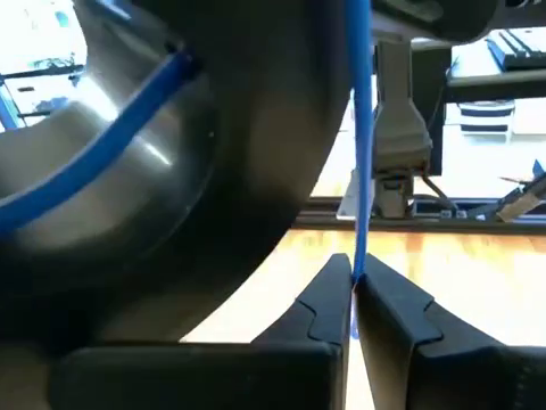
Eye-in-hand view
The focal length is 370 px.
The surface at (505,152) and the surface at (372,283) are 2.76 m apart.
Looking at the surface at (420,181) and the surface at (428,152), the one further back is the surface at (420,181).
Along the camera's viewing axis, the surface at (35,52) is 3.62 m out.
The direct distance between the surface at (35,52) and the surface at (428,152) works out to 4.18 m.
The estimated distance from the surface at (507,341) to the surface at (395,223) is 0.22 m.
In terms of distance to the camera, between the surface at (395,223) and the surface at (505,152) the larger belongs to the surface at (505,152).
